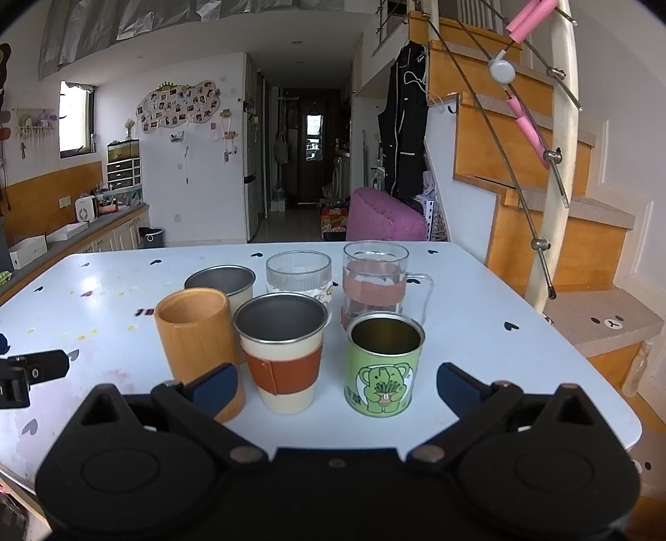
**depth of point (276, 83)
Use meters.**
3.560

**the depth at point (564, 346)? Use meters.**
0.384

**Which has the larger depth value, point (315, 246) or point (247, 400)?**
point (315, 246)

